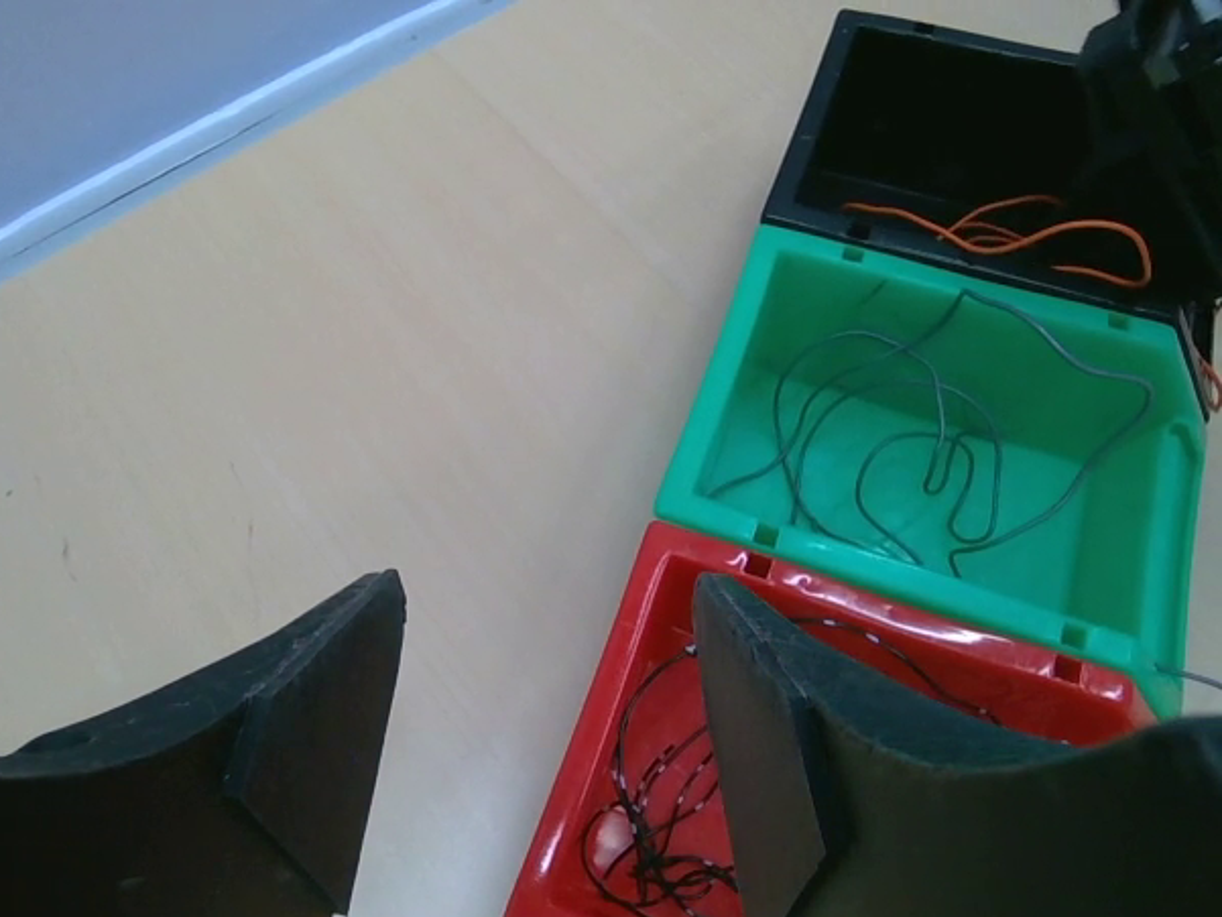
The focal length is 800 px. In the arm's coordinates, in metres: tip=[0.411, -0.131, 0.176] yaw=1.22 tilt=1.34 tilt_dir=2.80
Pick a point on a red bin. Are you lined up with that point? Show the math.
Red bin: at (584, 783)
Where the gripper would land if it went straight down: (580, 686)
Gap right in the picture ≈ 0.000 m
Gap up in the picture ≈ -0.026 m
Picture right, in the arm's axes = (cos(yaw), sin(yaw)) = (cos(1.22), sin(1.22)) = (0.344, 0.939)
Picture up, in the arm's axes = (-sin(yaw), cos(yaw)) = (-0.939, 0.344)
Move = gap right · picture right + gap up · picture up = 0.000 · (0.344, 0.939) + (-0.026) · (-0.939, 0.344) = (0.024, -0.009) m
Target = tip + move = (0.411, -0.131) + (0.024, -0.009) = (0.435, -0.140) m
Length of the move = √(0.024² + (-0.009)²) = 0.026 m
Lined up (within 0.02 m)? 0.026 ≥ 0.02, so no
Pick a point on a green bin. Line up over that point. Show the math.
Green bin: at (728, 379)
Where the gripper would land if it went straight down: (580, 686)
Gap right in the picture ≈ 0.049 m
Gap up in the picture ≈ 0.098 m
Picture right, in the arm's axes = (cos(yaw), sin(yaw)) = (cos(1.22), sin(1.22)) = (0.344, 0.939)
Picture up, in the arm's axes = (-sin(yaw), cos(yaw)) = (-0.939, 0.344)
Move = gap right · picture right + gap up · picture up = 0.049 · (0.344, 0.939) + 0.098 · (-0.939, 0.344) = (-0.075, 0.080) m
Target = tip + move = (0.411, -0.131) + (-0.075, 0.080) = (0.336, -0.051) m
Length of the move = √((-0.075)² + 0.080²) = 0.110 m
Lined up before the move (within 0.02 m)? 0.110 ≥ 0.02, so no
